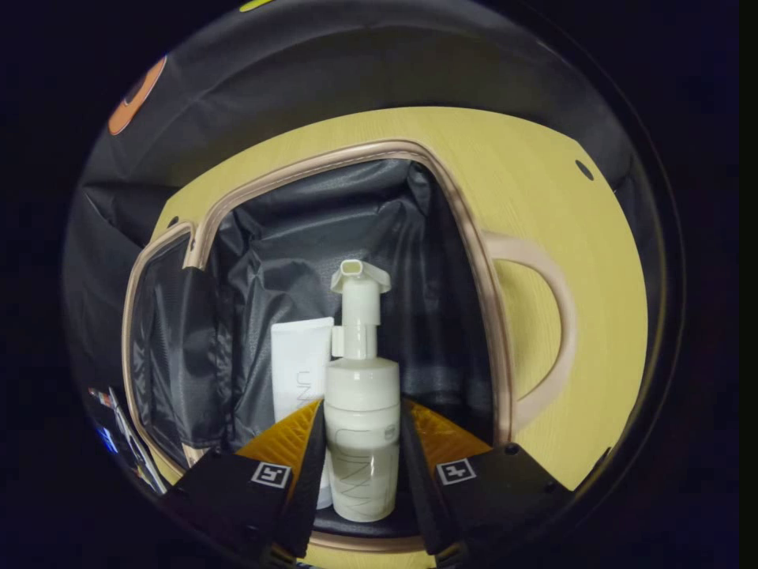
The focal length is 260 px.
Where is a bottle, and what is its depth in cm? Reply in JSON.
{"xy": [362, 374], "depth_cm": 11.7}
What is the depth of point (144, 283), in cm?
28.2
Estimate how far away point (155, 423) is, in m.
0.22
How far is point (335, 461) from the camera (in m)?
0.12
